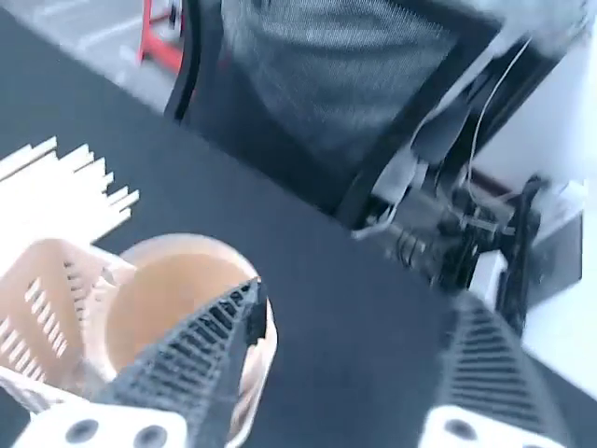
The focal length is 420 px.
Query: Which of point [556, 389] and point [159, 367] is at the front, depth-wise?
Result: point [159, 367]
